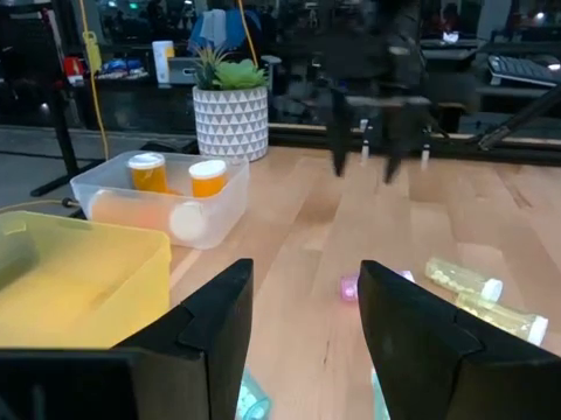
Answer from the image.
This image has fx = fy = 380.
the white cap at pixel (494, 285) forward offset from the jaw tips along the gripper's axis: 19.1 centimeters
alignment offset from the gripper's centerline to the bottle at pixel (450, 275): right: 15.8 centimeters, down: 12.3 centimeters
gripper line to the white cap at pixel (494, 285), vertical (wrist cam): down: 11.6 centimeters
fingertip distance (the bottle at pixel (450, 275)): 29.8 centimeters
